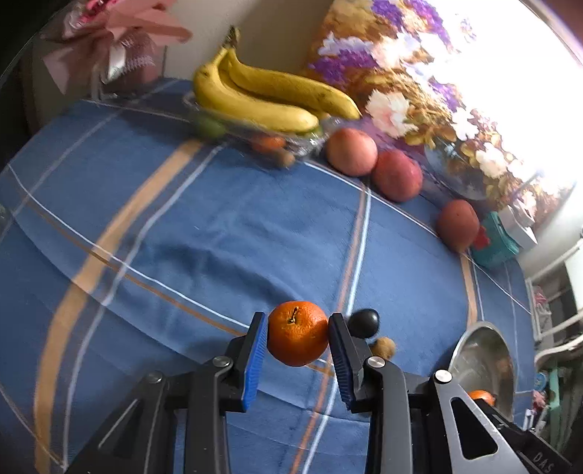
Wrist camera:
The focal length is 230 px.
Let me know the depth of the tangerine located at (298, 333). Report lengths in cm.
Estimated at 11.0 centimetres.

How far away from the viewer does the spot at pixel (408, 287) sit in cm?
The depth is 23.1 centimetres.

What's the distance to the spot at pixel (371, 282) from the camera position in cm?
I'd say 22.0 centimetres.

